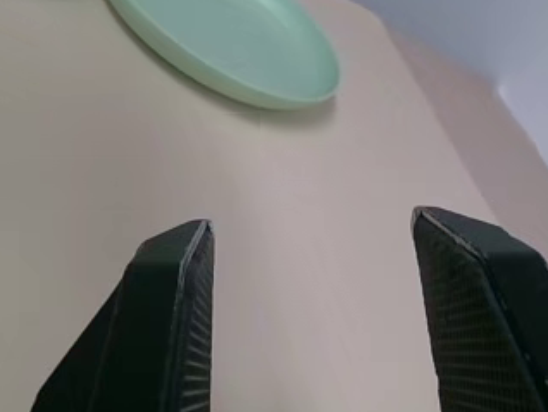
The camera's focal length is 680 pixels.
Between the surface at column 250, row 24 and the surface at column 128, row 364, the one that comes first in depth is the surface at column 128, row 364.
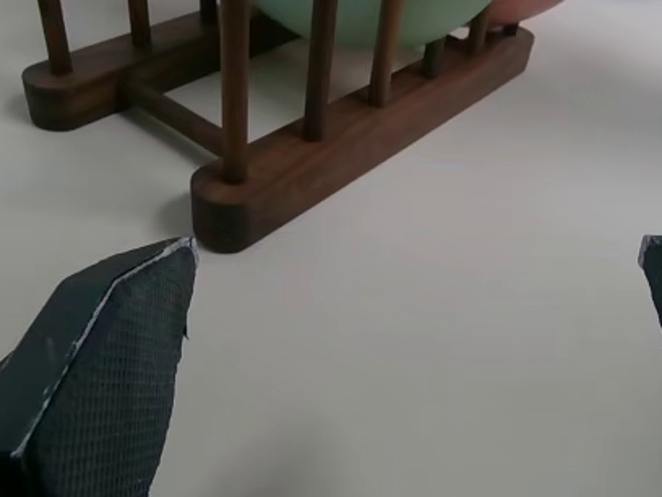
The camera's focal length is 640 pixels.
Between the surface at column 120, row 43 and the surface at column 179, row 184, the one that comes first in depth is the surface at column 179, row 184.
